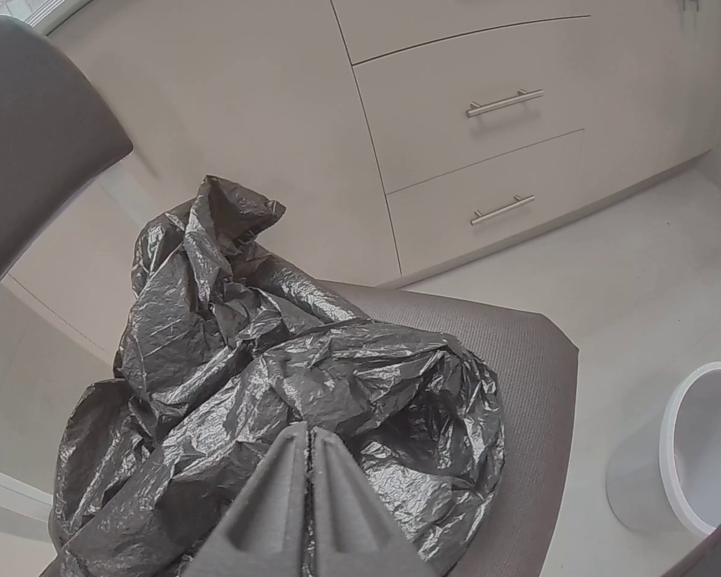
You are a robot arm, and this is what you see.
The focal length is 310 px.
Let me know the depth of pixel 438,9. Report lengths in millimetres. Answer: 328 mm
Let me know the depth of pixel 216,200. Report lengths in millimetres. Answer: 250 mm
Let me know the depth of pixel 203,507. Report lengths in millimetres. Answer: 126 mm
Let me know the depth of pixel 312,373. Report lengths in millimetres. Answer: 145 mm
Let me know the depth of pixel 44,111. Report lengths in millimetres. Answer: 149 mm
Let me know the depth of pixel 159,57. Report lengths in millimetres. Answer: 274 mm
